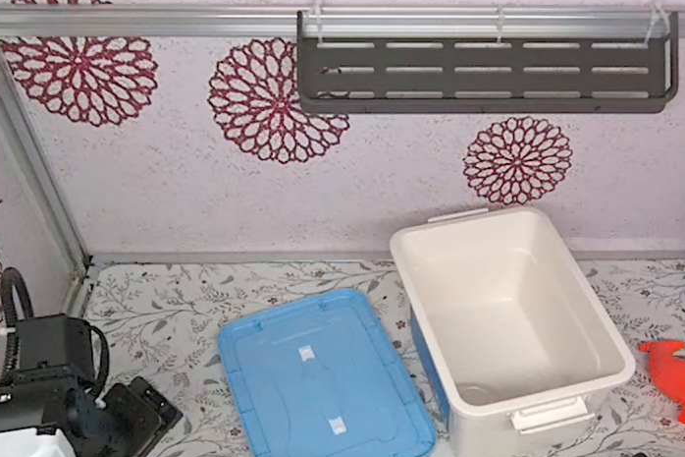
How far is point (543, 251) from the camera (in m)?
1.13
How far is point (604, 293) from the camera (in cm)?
119.8
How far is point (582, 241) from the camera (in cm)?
128.3
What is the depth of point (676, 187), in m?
1.18
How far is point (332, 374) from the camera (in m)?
1.08
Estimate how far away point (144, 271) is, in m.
1.22
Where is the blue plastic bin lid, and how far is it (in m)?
(321, 398), 1.035 m
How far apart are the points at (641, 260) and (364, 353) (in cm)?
51.5
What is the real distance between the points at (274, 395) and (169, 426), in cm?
31.3
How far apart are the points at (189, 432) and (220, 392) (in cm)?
7.5
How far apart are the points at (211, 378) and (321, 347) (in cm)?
16.9
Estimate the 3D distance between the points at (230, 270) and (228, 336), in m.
0.14
